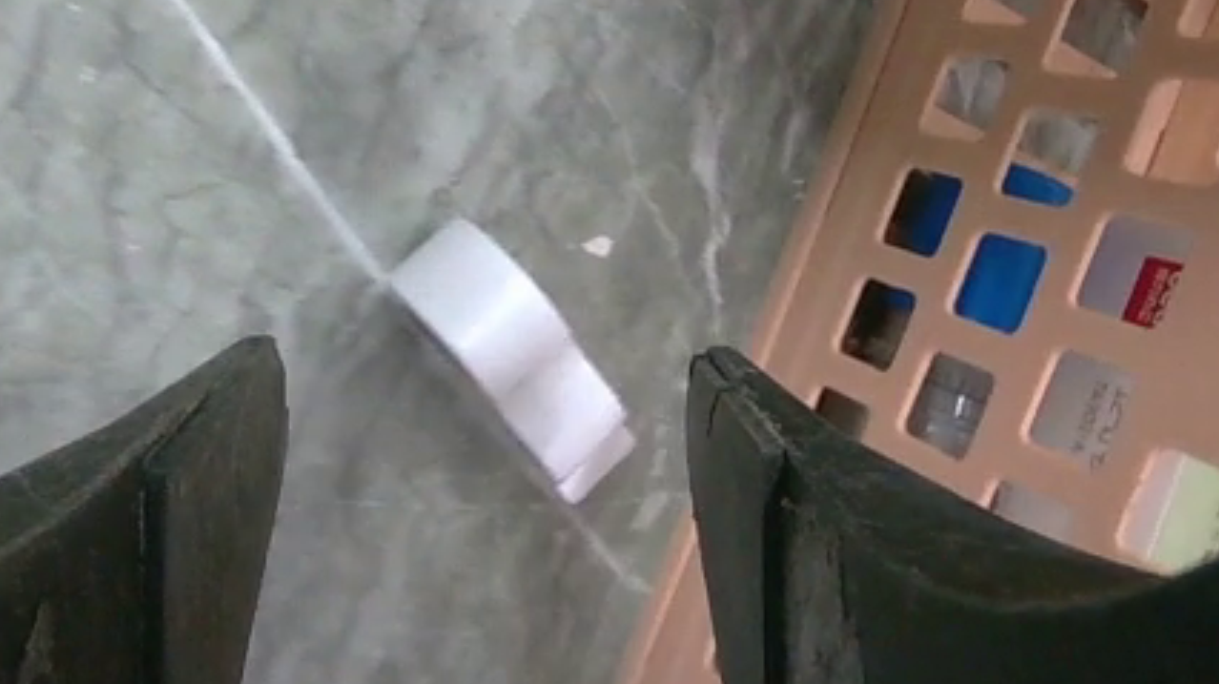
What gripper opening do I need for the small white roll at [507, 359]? about 1.5 centimeters
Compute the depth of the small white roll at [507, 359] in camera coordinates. about 16.1 centimeters
